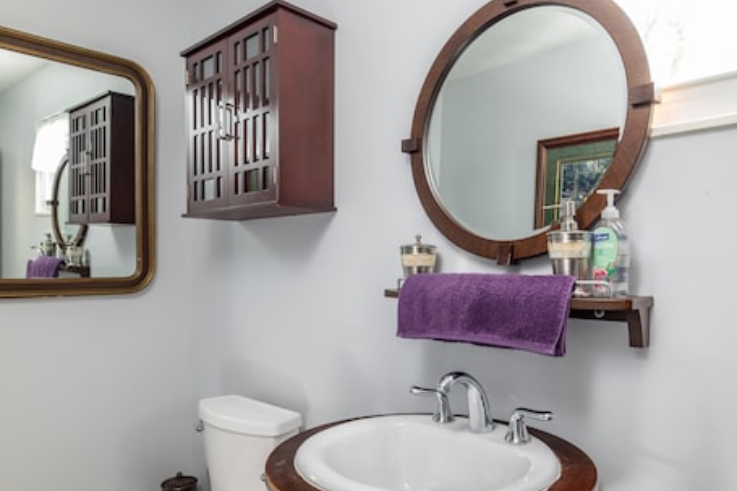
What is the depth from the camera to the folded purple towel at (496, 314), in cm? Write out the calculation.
Opposite edges: (398, 296), (568, 318)
Physical span across the view ~ 35.4 cm
Apparent span = sqrt((568 - 398)**2 + (318 - 296)**2) = 171 px
Focal length ~ 560 px
Depth = focal length * physical span / apparent span = 560 * 35.4 / 171 = 115.9 cm
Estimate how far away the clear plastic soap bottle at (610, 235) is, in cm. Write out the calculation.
Opposite edges: (610, 188), (610, 295)
Physical span across the view ~ 21.0 cm
Apparent span = 295 - 188 = 107 px
Depth = focal length * physical span / apparent span = 560 * 21.0 / 107 = 109.9 cm
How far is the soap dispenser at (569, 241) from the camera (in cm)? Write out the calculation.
Opposite edges: (569, 198), (569, 277)
Physical span across the view ~ 15.9 cm
Apparent span = 277 - 198 = 79 px
Depth = focal length * physical span / apparent span = 560 * 15.9 / 79 = 112.7 cm
